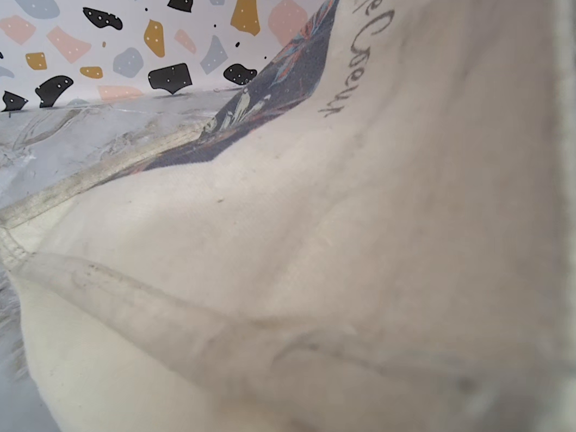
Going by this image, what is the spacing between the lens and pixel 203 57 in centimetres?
50.1

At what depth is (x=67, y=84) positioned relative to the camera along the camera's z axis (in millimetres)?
448

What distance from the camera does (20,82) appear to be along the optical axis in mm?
425

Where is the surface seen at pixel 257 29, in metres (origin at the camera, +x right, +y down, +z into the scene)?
(-0.045, -0.231, 0.509)

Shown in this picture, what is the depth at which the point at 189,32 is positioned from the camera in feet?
1.558

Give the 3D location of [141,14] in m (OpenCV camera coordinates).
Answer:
(-0.178, -0.223, 0.440)

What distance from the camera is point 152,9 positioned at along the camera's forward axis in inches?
17.37

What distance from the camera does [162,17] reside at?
0.451 m

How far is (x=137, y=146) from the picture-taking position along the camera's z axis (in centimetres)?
38.6

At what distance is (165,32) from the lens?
463mm

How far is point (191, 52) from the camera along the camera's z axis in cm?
48.9
